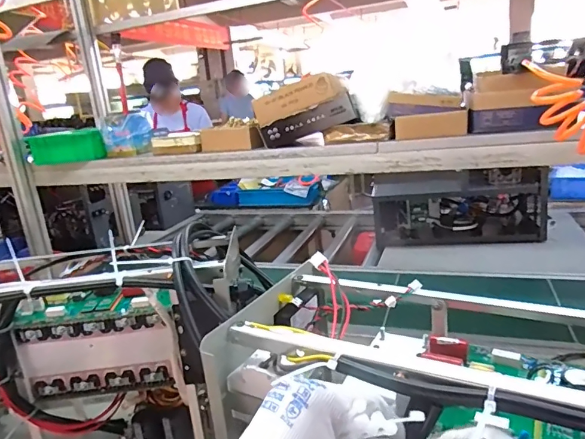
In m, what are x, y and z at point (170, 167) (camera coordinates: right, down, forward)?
(-0.286, -0.122, 1.034)

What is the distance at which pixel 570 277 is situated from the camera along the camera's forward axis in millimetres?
1111

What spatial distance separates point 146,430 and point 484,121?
0.770 meters

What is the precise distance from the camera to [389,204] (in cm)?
150.7

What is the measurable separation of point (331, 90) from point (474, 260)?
0.789 m

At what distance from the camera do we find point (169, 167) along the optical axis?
3.396 feet

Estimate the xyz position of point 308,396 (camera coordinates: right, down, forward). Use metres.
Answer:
(0.010, 0.106, 0.263)

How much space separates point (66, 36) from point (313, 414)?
165.9 centimetres

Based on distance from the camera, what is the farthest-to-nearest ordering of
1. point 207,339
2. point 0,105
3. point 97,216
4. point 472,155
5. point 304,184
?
point 304,184 > point 97,216 > point 0,105 > point 472,155 > point 207,339

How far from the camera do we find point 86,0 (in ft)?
4.550

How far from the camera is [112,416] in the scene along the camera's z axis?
25.00 inches

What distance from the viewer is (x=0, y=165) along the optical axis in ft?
3.984

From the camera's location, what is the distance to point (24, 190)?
125.5 centimetres

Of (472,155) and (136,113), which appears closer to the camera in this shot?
(472,155)

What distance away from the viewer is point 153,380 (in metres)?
0.593

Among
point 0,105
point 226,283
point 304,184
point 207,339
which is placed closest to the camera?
point 207,339

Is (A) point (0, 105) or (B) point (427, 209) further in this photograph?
(B) point (427, 209)

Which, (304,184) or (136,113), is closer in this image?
(136,113)

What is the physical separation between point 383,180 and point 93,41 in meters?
1.078

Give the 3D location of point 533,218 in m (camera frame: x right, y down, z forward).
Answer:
(0.787, -0.003, 1.441)

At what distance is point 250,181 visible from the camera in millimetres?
2299

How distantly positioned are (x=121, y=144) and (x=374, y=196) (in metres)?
0.816

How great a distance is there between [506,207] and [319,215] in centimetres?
81.5
